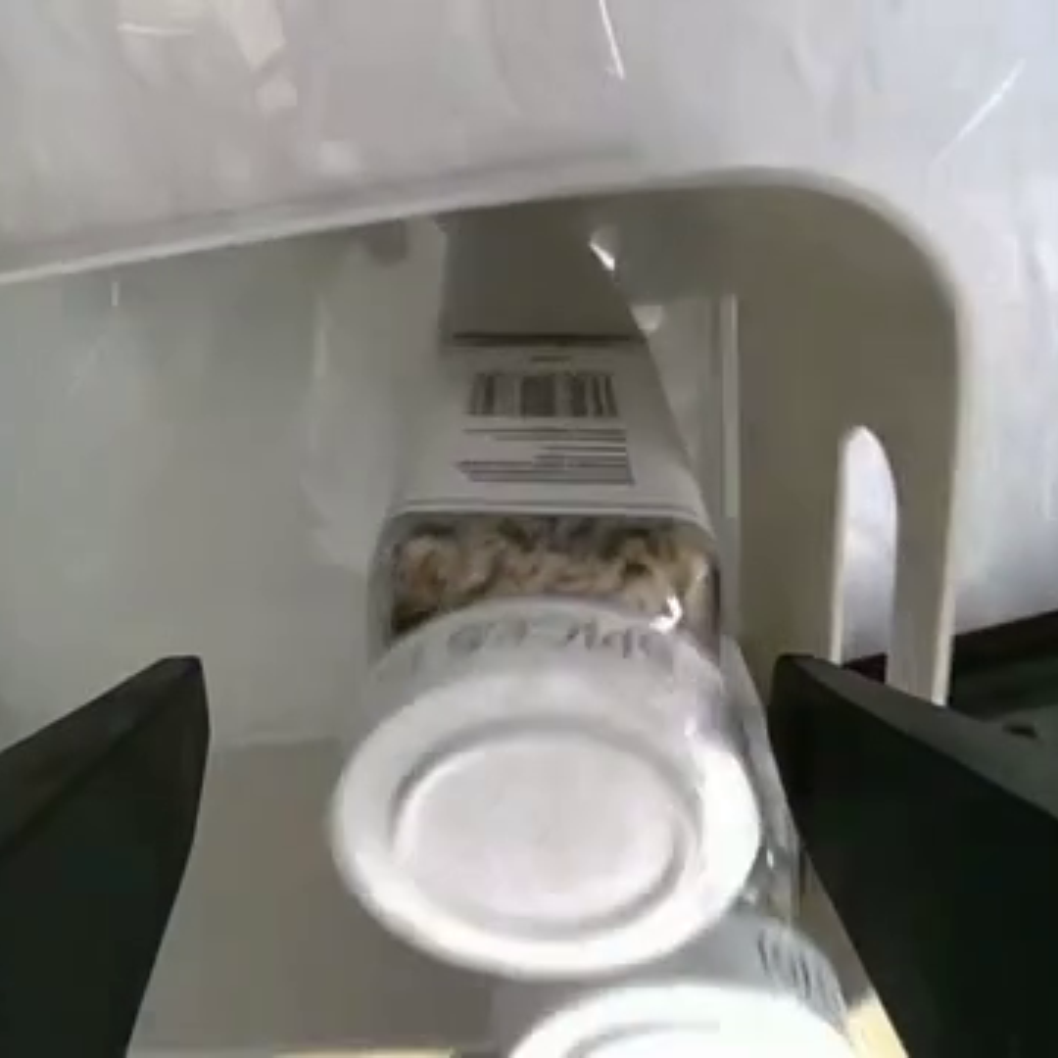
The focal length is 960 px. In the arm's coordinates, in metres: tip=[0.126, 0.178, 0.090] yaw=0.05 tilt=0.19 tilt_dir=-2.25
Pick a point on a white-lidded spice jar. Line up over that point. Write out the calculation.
White-lidded spice jar: pixel (548, 771)
Going straight down, the gripper lands at: (496, 695)
Error right in the picture ≈ 0.006 m
Error up in the picture ≈ 0.003 m
Picture right, in the arm's axes = (cos(yaw), sin(yaw)) = (cos(0.05), sin(0.05)) = (0.999, 0.050)
Picture up, in the arm's axes = (-sin(yaw), cos(yaw)) = (-0.050, 0.999)
Move = error right × picture right + error up × picture up = 0.006 × (0.999, 0.050) + 0.003 × (-0.050, 0.999) = (0.006, 0.003) m
Target = tip + move = (0.126, 0.178) + (0.006, 0.003) = (0.132, 0.181) m
Distance to move = √(0.006² + 0.003²) = 0.007 m
Lined up before moving (within 0.02 m)? 0.007 < 0.02, so yes
